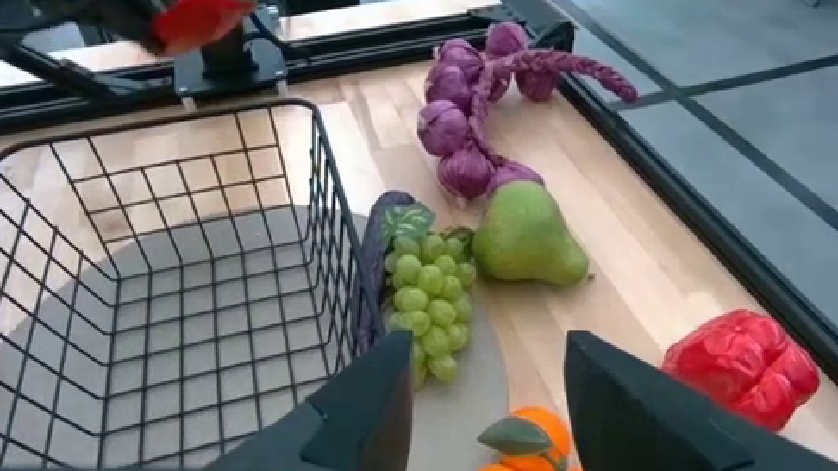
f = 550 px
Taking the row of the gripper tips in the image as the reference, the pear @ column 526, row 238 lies above it.
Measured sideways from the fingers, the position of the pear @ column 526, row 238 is 5.8 centimeters right.
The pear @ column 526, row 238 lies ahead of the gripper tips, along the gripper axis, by 30.1 centimeters.
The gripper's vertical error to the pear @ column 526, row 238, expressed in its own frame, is 7.1 centimeters down.
